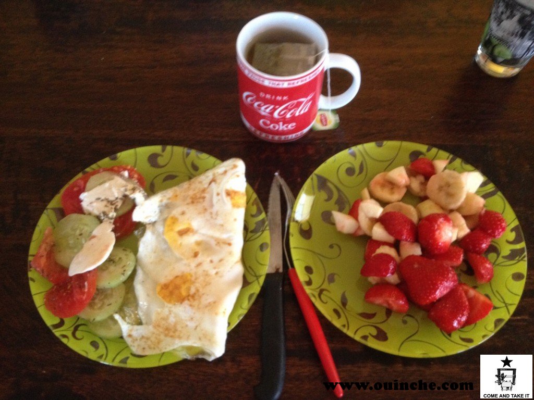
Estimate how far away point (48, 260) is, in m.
0.450
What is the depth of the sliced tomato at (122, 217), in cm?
48.0
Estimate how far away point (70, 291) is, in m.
0.429
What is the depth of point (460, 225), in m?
0.475
